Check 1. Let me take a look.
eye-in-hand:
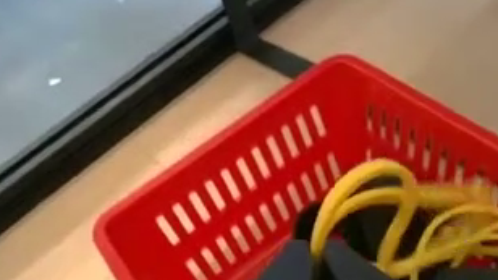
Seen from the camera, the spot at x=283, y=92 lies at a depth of 19.4cm.
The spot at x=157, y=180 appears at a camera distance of 18.1cm.
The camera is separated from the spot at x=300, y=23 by 31.8cm.
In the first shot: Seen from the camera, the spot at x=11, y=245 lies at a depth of 25.5cm.
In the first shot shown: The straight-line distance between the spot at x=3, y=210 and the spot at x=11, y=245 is 1.9cm.
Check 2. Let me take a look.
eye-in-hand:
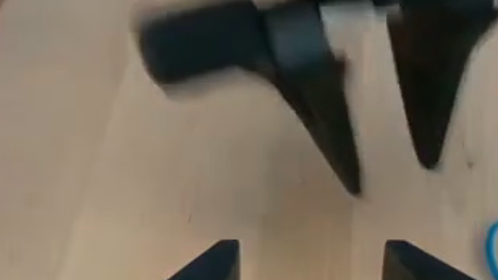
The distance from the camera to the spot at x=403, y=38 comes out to 24.3cm.
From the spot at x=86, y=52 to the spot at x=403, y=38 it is 19.2cm.
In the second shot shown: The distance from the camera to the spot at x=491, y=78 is 32.5cm.
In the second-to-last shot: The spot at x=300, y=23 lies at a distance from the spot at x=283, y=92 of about 13.6cm.
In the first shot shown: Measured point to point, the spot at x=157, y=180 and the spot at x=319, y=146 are 6.5cm apart.
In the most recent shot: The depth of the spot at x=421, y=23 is 22.9cm.
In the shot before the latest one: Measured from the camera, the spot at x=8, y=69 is 206.1cm away.
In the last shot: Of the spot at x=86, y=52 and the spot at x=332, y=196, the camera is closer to the spot at x=332, y=196.
